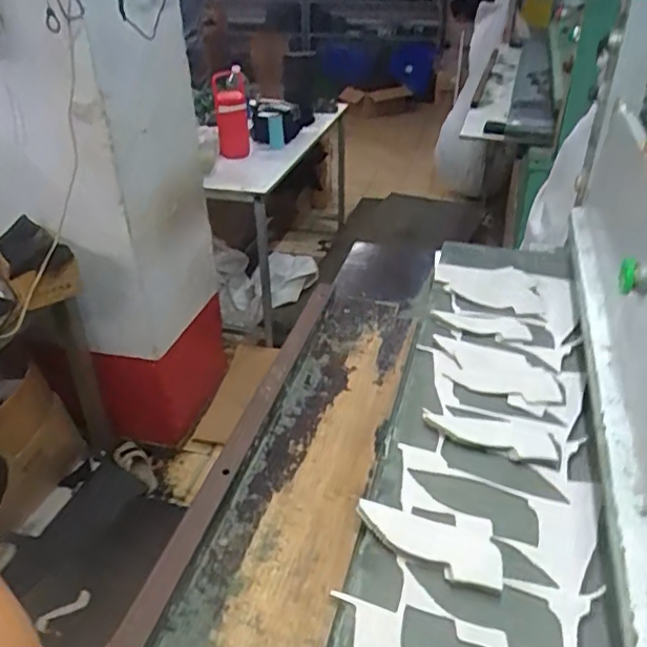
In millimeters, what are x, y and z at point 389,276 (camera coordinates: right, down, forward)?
(135, -96, 1231)

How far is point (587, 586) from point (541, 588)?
42 millimetres

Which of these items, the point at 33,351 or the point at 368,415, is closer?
the point at 368,415

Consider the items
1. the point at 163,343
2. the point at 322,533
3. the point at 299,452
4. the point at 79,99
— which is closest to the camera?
the point at 322,533

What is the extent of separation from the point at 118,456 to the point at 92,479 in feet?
0.365

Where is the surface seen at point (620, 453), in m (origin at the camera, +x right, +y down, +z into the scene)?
(0.295, 0.129, 0.593)

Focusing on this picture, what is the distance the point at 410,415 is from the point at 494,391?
126mm

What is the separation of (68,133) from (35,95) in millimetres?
120

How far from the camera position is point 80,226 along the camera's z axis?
1850 millimetres

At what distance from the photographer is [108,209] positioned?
1782 millimetres

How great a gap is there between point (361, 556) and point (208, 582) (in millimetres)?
155

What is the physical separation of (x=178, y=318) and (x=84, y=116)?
0.666m

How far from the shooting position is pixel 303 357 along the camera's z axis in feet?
2.845

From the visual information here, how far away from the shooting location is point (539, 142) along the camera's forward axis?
2.049 meters

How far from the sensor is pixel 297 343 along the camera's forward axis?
2.914ft

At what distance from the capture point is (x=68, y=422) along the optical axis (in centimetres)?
213.5

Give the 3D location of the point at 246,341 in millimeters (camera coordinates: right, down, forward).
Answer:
(-376, 89, 2904)

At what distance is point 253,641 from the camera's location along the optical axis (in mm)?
534

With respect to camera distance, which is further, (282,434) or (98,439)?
(98,439)

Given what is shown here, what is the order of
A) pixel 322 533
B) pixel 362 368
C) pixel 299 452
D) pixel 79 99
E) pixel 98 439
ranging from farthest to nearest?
pixel 98 439
pixel 79 99
pixel 362 368
pixel 299 452
pixel 322 533

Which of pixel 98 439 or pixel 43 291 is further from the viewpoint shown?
pixel 98 439

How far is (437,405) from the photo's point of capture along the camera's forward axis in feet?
2.599

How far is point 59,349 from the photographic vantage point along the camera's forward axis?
6.683 feet
